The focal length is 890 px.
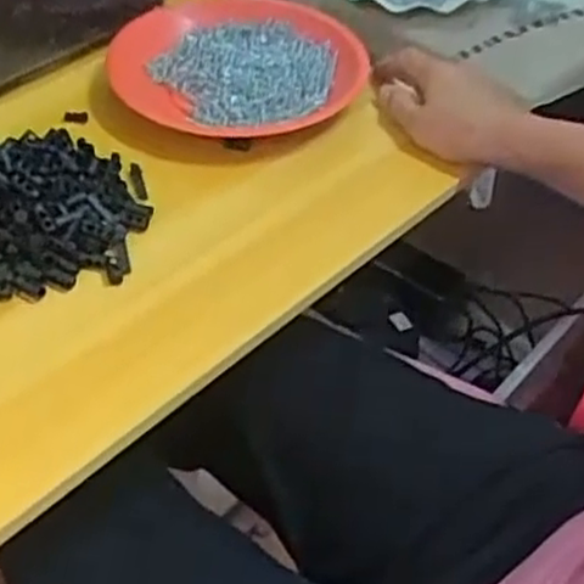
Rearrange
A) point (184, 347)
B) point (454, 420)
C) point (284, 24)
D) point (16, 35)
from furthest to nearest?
point (284, 24) > point (16, 35) > point (454, 420) > point (184, 347)

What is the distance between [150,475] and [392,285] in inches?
14.37

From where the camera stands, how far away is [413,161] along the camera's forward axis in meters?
0.644

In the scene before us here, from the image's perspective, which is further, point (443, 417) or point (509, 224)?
point (509, 224)

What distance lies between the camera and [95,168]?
602mm

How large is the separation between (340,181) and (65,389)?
0.245 m

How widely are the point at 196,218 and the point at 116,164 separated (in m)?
0.076

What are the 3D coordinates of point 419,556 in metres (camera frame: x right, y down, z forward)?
(0.079, 0.164, 0.554)

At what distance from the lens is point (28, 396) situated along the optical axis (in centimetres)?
48.7

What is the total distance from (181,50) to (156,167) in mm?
152

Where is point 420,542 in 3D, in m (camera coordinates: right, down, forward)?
(0.080, 0.156, 0.557)

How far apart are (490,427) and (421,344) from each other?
0.317 m

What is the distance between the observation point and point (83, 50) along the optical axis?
70.2 cm

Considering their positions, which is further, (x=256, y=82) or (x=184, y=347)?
(x=256, y=82)

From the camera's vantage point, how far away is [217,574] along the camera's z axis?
0.558 m

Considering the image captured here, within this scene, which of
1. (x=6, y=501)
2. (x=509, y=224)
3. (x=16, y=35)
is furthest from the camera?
(x=509, y=224)

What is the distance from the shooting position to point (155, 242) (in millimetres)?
566

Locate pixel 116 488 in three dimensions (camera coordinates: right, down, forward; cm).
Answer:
(-11.3, 12.6, 57.8)

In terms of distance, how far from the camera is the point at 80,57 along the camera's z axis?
2.293 feet

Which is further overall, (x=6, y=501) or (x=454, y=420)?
(x=454, y=420)

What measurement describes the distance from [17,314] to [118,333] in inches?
2.41

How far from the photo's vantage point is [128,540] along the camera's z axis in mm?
564

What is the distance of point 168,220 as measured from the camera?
57.8 centimetres
